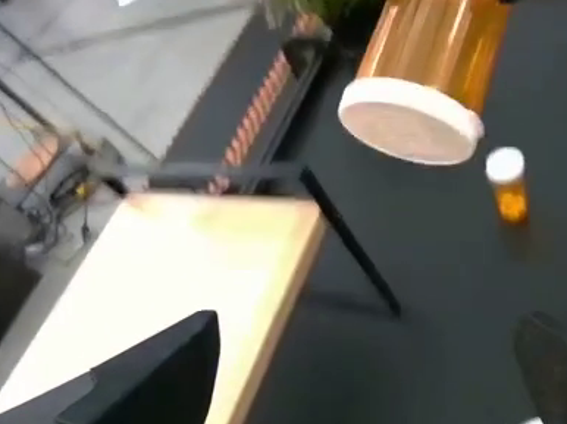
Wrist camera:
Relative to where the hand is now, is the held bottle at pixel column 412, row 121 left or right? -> Right
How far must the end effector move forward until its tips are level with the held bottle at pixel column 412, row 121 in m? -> Roughly 0.070 meters
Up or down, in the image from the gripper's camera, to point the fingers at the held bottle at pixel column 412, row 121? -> Up
